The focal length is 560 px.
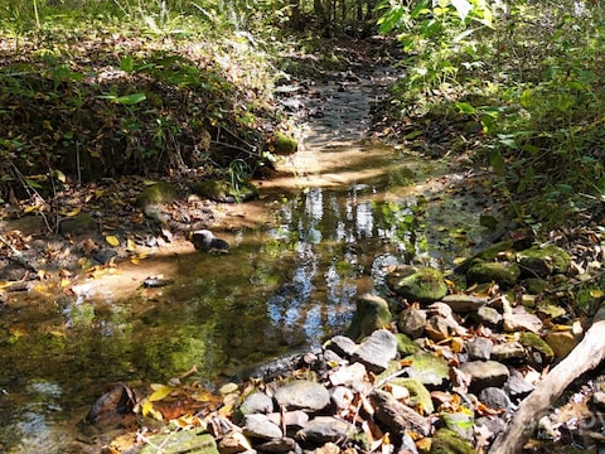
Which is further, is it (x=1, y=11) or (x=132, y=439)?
(x=1, y=11)

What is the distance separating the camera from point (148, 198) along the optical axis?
5748 millimetres

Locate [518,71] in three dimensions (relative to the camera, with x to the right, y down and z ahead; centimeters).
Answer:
(339, -244, 867)

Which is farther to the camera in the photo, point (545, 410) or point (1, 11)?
point (1, 11)

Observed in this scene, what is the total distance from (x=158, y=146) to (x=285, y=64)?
256 inches

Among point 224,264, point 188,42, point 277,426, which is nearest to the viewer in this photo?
point 277,426

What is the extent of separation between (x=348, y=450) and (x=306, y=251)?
109 inches

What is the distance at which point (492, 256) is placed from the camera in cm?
463

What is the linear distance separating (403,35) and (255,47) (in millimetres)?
2664

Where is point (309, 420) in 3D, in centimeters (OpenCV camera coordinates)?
(4, 99, 285)

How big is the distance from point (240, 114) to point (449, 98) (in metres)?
3.51

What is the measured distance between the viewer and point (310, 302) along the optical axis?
14.5 ft

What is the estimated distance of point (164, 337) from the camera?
3967 mm

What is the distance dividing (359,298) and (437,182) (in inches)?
127

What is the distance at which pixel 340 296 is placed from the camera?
14.6 ft

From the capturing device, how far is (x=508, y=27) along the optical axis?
8.95 m

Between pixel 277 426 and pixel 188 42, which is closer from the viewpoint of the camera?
pixel 277 426

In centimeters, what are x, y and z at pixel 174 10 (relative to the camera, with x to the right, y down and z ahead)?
(-232, -393, 1024)

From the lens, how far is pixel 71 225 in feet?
17.3

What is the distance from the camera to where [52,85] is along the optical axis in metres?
6.01

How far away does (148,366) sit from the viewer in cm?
364

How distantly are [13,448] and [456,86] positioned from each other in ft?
26.6

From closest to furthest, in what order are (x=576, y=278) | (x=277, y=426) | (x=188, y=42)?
(x=277, y=426) → (x=576, y=278) → (x=188, y=42)
